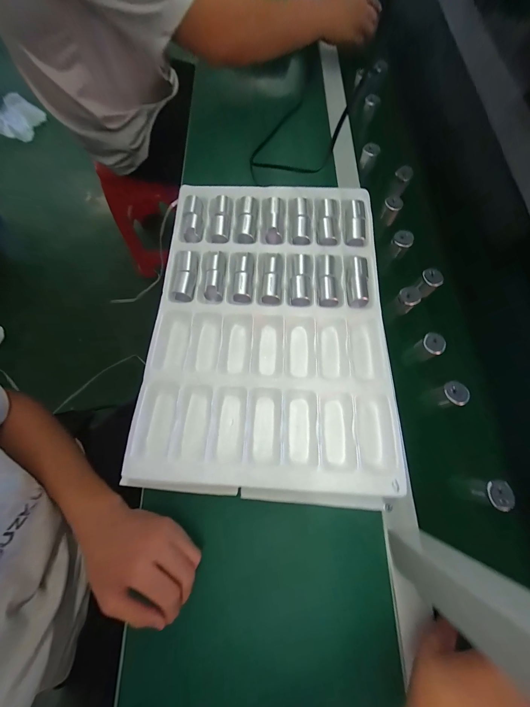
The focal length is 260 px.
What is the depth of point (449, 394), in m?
0.35
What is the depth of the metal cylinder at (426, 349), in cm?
39.7
